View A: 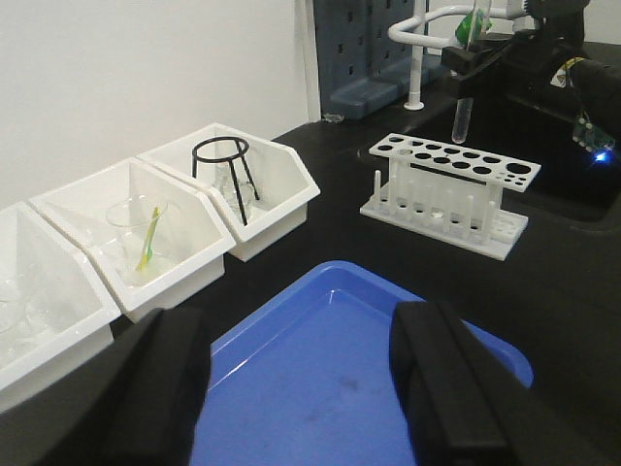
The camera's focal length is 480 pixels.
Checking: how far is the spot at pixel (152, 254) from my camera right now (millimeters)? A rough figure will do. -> 674mm
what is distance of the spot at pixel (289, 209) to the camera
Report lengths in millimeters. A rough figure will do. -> 668mm
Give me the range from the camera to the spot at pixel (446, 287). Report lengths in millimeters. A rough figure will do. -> 598mm
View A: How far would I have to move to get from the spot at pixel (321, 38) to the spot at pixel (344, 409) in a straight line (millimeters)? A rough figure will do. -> 752mm
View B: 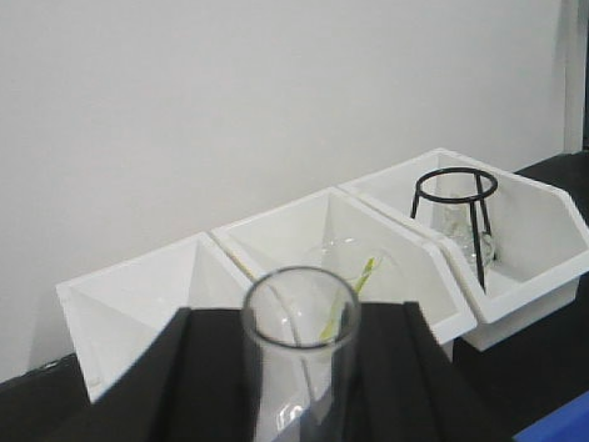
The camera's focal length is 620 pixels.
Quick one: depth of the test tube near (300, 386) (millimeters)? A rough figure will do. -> 94mm
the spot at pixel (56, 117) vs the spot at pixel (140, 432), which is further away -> the spot at pixel (56, 117)
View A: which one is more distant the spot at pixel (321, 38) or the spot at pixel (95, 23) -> the spot at pixel (321, 38)
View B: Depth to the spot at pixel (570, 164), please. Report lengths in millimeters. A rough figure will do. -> 927mm
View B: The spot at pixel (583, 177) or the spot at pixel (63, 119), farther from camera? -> the spot at pixel (583, 177)
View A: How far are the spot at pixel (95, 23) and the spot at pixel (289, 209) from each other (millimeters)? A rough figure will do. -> 381mm
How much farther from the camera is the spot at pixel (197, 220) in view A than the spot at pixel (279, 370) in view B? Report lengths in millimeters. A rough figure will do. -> 529mm
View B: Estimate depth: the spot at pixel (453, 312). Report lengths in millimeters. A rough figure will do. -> 549mm
